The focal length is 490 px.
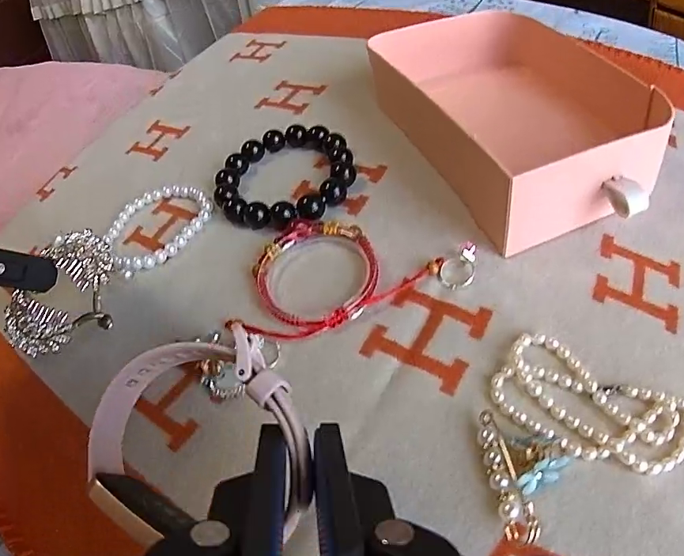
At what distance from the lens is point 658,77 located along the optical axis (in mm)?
311

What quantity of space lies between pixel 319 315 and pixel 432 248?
65 millimetres

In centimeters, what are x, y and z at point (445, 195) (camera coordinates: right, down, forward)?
(5.7, -4.5, 26.0)

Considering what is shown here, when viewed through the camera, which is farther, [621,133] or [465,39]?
[465,39]

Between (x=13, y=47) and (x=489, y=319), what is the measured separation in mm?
3449

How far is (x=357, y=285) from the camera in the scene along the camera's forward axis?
0.755ft

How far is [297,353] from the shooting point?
212 mm

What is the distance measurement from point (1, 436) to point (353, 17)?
0.47m

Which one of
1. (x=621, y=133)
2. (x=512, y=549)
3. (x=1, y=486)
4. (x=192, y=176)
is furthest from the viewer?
(x=192, y=176)

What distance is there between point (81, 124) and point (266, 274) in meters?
0.68

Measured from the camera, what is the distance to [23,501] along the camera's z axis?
0.18 meters

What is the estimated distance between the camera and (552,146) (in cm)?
27.1

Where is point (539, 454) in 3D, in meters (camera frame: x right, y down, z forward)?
(0.074, 0.063, 0.160)

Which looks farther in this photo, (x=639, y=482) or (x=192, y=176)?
(x=192, y=176)

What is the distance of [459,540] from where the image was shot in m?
0.15

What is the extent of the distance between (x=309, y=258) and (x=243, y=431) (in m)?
0.10

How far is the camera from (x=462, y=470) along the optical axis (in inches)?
6.58

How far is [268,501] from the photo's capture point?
86mm

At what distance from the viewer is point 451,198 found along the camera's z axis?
0.26 m

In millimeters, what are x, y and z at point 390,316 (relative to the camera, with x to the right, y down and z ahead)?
(22, 17, 216)

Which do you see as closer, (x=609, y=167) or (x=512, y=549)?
(x=512, y=549)

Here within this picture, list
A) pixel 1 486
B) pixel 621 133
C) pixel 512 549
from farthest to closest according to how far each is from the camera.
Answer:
pixel 621 133 > pixel 1 486 > pixel 512 549

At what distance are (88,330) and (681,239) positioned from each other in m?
0.33
